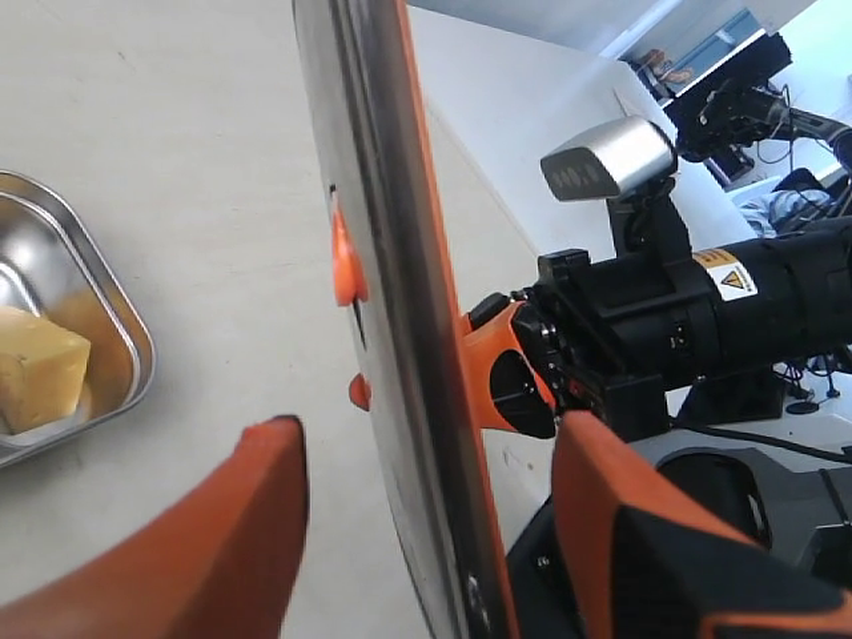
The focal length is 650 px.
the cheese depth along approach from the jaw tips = 189 mm
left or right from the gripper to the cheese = left
